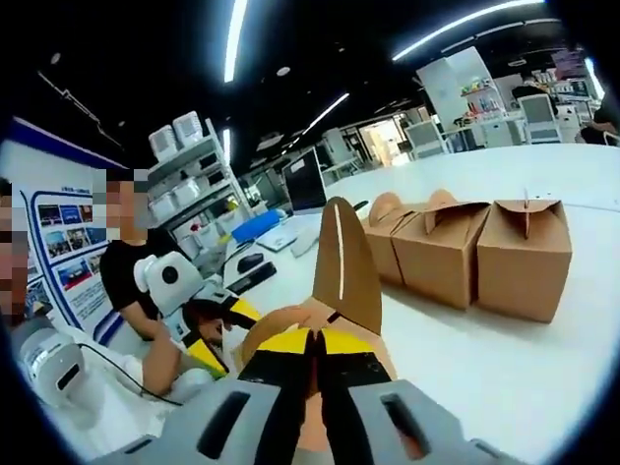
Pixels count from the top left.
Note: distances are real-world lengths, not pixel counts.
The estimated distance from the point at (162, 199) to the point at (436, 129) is 3.4 m.
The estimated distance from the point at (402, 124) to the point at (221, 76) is 4.7 m.
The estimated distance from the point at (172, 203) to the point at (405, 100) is 6.0 m.
